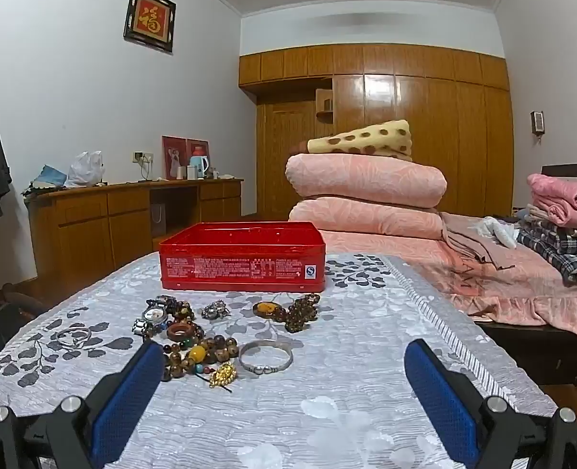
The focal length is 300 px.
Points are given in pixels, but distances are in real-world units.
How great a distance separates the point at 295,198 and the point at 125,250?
2792 mm

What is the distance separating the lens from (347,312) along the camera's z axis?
13.58 inches

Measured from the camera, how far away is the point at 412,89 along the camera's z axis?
9.895 ft

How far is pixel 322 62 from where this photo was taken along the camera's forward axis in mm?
3302

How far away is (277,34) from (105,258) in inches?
141.69

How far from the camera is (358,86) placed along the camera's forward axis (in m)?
3.216

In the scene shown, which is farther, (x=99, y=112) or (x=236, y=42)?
(x=236, y=42)

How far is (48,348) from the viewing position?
0.214 metres

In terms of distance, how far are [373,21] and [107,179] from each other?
11.790ft

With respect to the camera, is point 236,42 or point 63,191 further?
point 236,42

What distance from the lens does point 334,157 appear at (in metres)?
1.150

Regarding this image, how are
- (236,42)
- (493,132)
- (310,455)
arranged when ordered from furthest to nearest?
1. (236,42)
2. (493,132)
3. (310,455)

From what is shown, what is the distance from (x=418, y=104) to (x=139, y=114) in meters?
2.995

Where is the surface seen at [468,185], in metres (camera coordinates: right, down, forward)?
(2.119, -0.626, 2.995)

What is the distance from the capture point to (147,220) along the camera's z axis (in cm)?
190.7

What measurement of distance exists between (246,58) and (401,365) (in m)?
4.321

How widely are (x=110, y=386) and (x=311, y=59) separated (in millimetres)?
4026

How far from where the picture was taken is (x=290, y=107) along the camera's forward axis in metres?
4.013

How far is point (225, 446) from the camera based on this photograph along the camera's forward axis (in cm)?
14.1

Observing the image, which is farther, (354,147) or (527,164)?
(527,164)

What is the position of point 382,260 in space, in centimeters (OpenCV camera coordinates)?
(19.1, 5.0, 57.9)

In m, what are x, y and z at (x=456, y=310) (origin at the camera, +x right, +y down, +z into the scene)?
(0.222, 0.096, 0.333)

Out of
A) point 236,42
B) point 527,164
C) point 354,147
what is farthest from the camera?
point 236,42
